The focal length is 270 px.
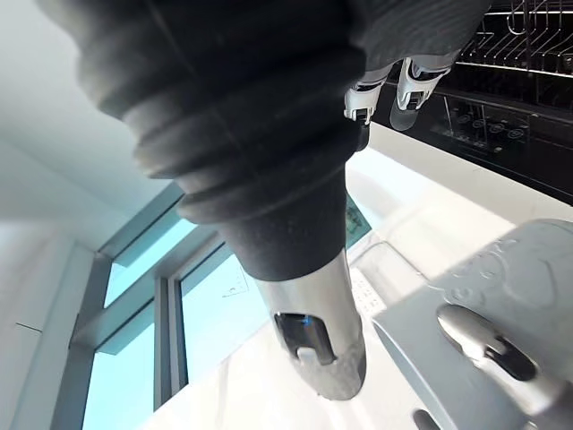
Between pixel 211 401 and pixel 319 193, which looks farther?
pixel 211 401

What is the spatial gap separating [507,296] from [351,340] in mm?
81

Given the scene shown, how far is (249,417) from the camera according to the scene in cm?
64.2

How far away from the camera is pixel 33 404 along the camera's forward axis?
1.189 metres

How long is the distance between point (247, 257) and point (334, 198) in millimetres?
26

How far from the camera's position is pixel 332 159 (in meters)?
0.057

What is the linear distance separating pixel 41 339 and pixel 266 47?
1.989 meters

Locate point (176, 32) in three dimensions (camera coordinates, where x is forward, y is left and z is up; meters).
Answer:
(0.044, 0.017, 0.031)

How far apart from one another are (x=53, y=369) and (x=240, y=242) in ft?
6.185

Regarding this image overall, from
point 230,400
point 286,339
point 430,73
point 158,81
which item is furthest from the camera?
point 230,400

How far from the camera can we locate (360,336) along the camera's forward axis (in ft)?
0.293

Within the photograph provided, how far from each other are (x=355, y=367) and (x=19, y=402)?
1745 mm

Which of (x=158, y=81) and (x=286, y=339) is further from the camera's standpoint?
(x=286, y=339)

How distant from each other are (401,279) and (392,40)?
1.856 feet

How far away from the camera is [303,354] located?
0.080m

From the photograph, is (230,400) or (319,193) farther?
(230,400)

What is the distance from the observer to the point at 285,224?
6.2 centimetres

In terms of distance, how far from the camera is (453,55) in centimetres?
9.5

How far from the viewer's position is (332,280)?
2.97 inches

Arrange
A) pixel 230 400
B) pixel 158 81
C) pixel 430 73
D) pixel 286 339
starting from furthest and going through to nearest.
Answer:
pixel 230 400, pixel 430 73, pixel 286 339, pixel 158 81

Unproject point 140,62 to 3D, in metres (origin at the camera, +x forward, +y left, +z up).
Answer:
(0.046, 0.024, 0.028)

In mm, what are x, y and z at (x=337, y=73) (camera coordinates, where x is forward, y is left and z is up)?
(53, -11, 30)

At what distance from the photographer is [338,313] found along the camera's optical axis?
79mm
